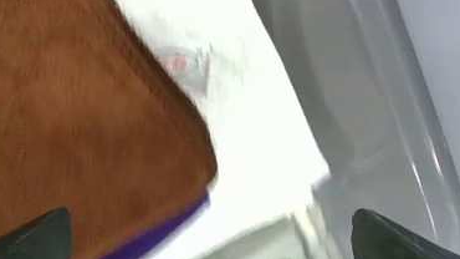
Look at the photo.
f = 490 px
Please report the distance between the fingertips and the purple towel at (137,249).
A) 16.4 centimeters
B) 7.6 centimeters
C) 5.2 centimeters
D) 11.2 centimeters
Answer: B
